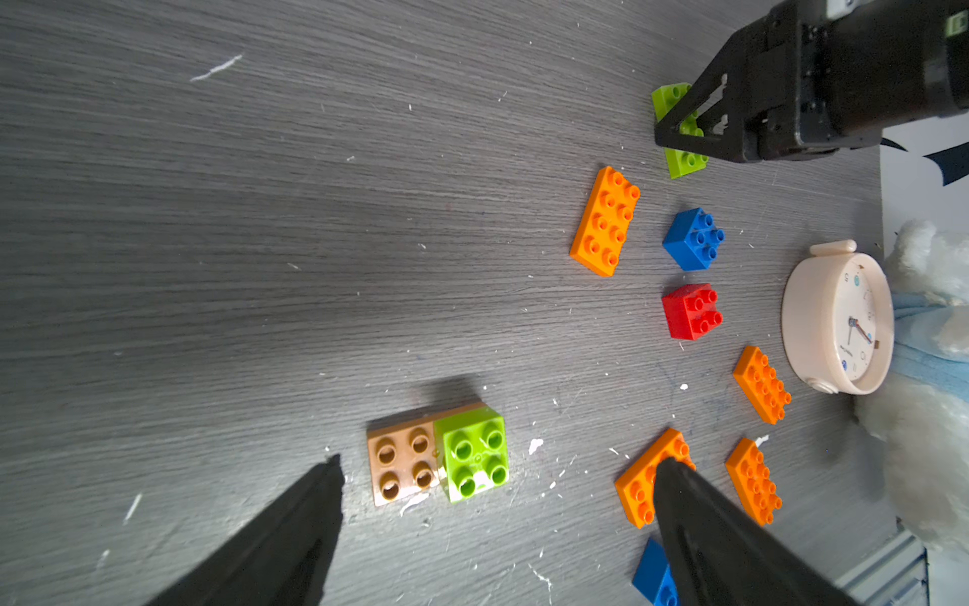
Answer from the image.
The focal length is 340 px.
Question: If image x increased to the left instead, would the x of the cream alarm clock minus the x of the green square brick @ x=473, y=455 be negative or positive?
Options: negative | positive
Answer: negative

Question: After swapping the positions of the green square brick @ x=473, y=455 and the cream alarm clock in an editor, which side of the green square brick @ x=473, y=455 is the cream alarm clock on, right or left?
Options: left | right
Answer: left

